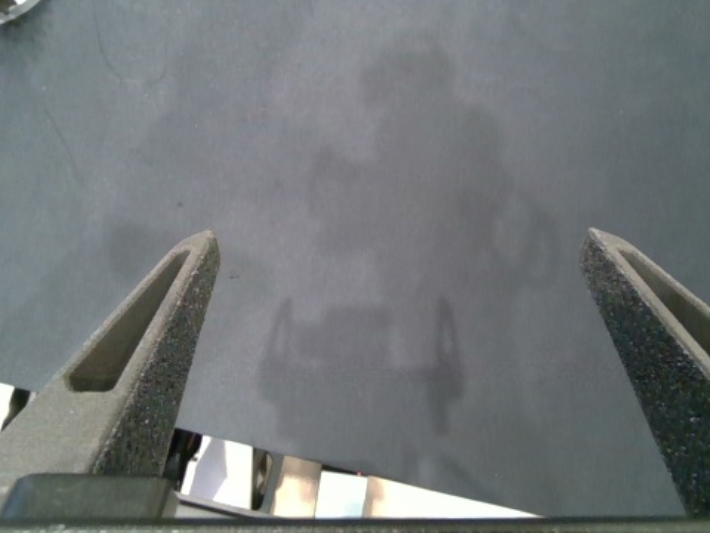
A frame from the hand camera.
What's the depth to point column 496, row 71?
327 mm.
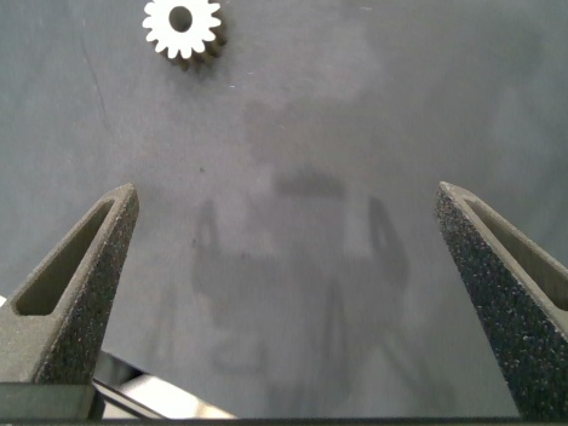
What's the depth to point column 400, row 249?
241 mm.
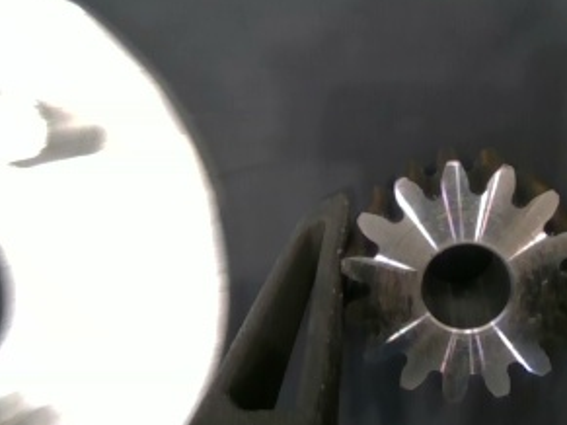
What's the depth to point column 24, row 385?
155 mm.
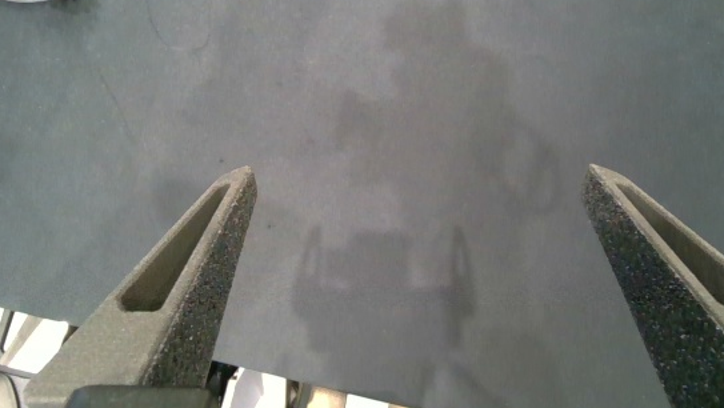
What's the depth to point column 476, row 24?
321 mm.
